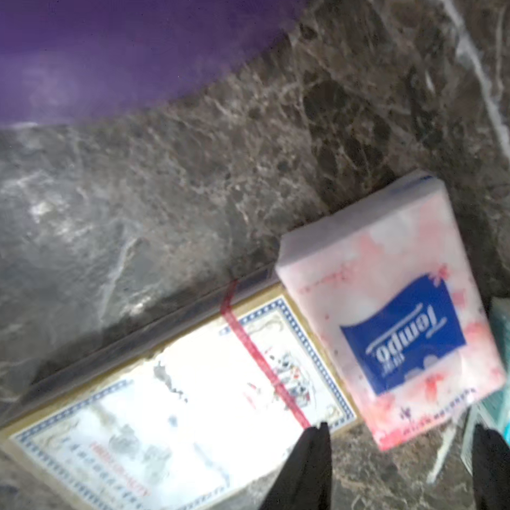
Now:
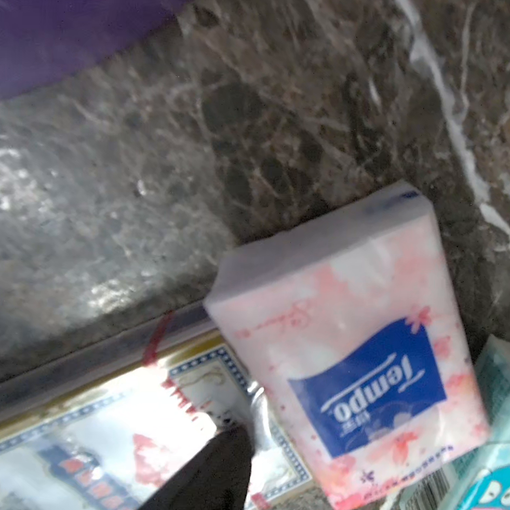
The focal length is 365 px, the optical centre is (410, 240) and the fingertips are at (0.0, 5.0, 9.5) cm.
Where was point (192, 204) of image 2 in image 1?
[293, 177]
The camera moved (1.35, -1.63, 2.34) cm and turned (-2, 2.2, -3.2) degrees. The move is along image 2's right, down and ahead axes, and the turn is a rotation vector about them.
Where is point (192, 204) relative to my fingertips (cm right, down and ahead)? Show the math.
Same point in image 1: (293, 177)
Lens distortion: small
Corrected for the turn = (293, 177) rotated by (2, -2.2, 3.2) degrees = (281, 156)
Disparity in x = 281 - 192 = 89 px
Pixels from centre = 281 - 410 = -129 px
Depth = (focal length * move right - pixels from centre * move ahead) / disparity = (365 * 1.35 - (-129) * 2.34) / 89 = (492.75 - (-301.86)) / 89 = 794.61 / 89 = 8.9 cm
Right of the camera = (x - centre x) * depth / focal length = (192 - 410) * 8.9 / 365 = -5.3 cm
Down from the camera = (y - centre y) * depth / focal length = (204 - 240) * 8.9 / 365 = -0.9 cm
Offset = (right, down, depth) - fingertips = (-5.3, -0.9, 8.9) - (0.0, 5.0, 9.5) = (-5.3, -5.9, -0.6) cm
Would the fingertips close on that exact spot? no
